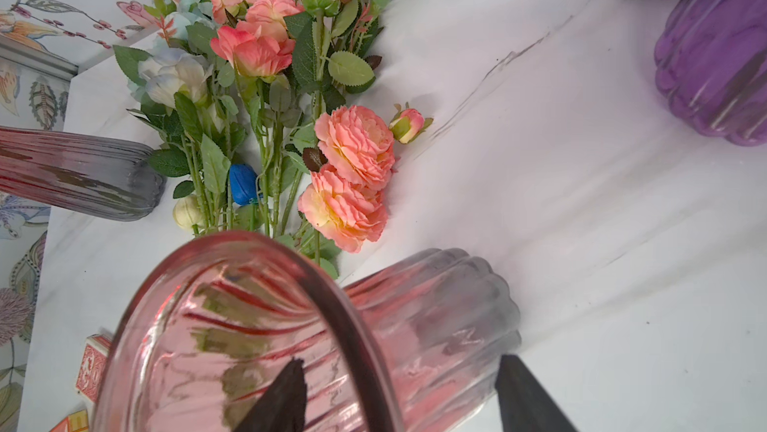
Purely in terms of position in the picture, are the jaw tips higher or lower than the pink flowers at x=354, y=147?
In the picture, the jaw tips appear lower than the pink flowers at x=354, y=147.

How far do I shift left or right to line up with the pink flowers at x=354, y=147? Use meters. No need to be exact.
For the pink flowers at x=354, y=147: 0.04 m to the left.

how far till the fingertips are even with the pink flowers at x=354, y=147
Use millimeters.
Approx. 187 mm.

